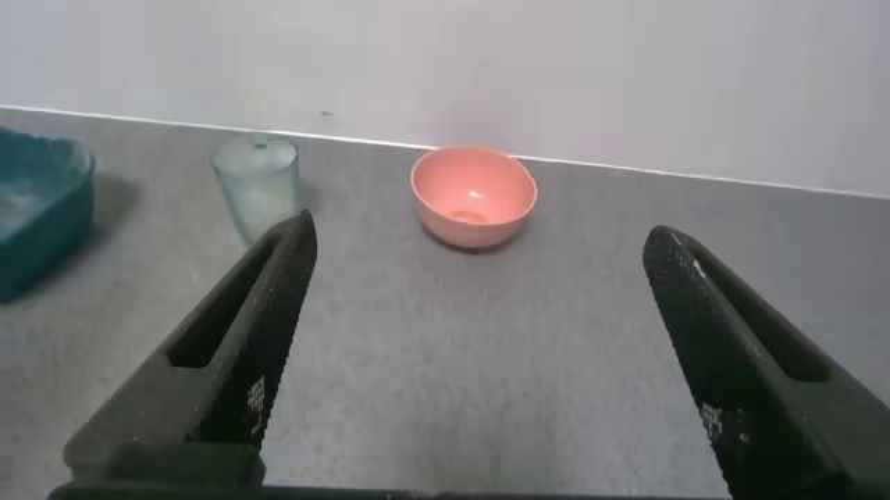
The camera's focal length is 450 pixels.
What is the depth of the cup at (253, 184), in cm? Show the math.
Actual span ≈ 7.8 cm
Opposite edges: (225, 196), (298, 168)
Span in pixels = sqrt((298 - 225)^2 + (196 - 168)^2) = 78 px
Distance from the camera = focal length * actual span / span in pixels = 450 * 7.8 / 78 = 45.0 cm
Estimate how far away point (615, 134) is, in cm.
67.0
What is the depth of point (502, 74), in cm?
61.6
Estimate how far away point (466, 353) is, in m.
0.447
